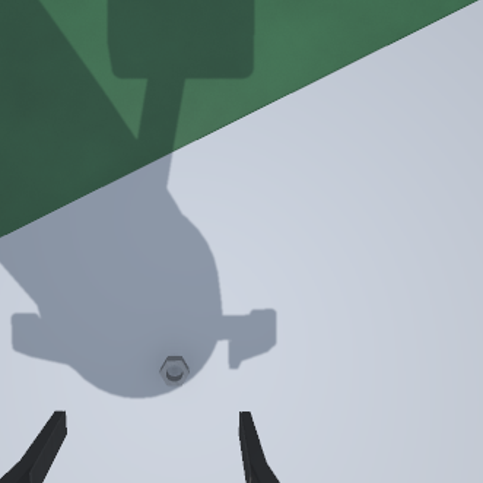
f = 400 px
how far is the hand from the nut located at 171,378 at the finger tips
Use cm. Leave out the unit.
4.0

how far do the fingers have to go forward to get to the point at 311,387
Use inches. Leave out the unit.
1.8

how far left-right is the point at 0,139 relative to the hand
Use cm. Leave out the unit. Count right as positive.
-8.0

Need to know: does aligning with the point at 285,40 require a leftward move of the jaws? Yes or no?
No

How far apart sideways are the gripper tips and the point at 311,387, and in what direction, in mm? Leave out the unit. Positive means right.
77

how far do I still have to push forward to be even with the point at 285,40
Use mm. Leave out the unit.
68

